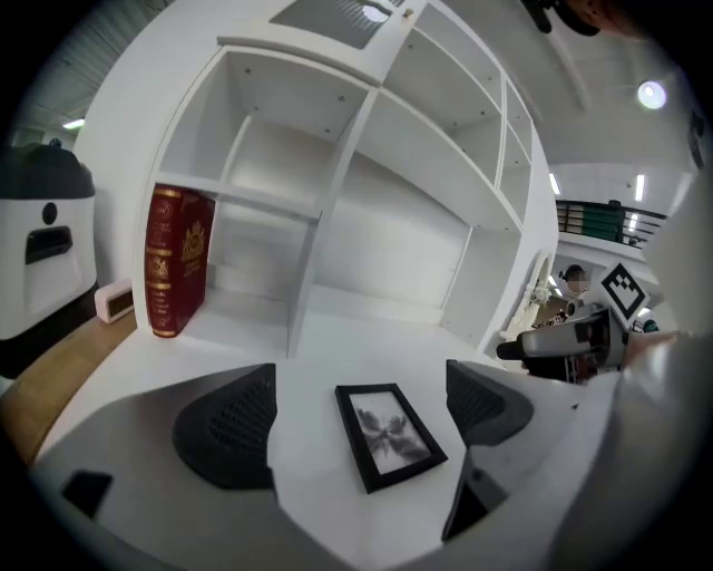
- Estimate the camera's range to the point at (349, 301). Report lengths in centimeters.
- 55 centimeters
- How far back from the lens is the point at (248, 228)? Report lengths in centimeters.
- 44 centimeters
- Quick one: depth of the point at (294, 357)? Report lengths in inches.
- 11 inches
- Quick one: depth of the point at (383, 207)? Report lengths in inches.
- 22 inches
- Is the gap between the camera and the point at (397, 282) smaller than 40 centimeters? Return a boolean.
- false
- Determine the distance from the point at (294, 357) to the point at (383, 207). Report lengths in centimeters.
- 53 centimeters
